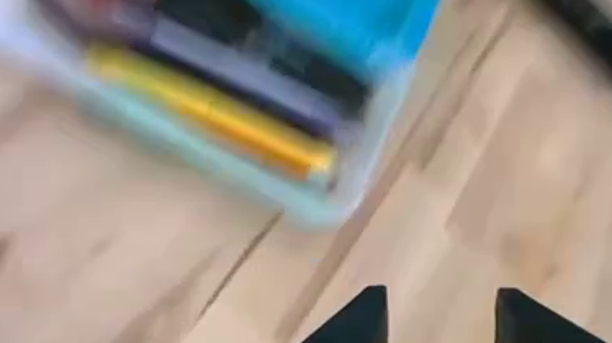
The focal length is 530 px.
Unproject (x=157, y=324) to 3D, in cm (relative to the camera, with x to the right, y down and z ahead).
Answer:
(-6.9, 7.3, 26.0)

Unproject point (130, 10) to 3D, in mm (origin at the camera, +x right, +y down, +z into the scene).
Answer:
(-96, -89, 324)

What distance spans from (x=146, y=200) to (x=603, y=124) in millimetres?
469

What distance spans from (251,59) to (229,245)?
4.55 inches

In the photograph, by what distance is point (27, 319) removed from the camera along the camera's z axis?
0.24 metres

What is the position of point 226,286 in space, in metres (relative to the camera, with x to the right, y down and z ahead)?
(-0.040, 0.060, 0.282)

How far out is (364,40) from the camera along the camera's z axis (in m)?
0.39

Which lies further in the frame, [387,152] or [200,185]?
[387,152]

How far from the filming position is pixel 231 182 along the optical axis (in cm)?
31.4

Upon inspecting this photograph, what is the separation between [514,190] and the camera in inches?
16.34

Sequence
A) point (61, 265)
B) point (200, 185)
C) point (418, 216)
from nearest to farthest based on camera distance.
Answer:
point (61, 265) → point (200, 185) → point (418, 216)

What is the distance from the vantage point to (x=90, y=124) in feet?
0.98

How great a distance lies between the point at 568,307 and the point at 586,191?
13.3cm

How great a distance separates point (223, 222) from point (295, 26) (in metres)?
0.14

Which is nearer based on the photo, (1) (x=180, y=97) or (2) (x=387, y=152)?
(1) (x=180, y=97)

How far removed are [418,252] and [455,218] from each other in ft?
0.16

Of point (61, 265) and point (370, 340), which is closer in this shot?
point (370, 340)

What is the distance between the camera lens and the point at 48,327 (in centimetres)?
24.3

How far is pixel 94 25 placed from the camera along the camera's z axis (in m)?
0.32

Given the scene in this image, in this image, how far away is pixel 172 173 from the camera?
302 mm

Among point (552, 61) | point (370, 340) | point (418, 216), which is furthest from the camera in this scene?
point (552, 61)

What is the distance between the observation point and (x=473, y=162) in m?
0.41

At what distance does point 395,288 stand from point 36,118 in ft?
0.70
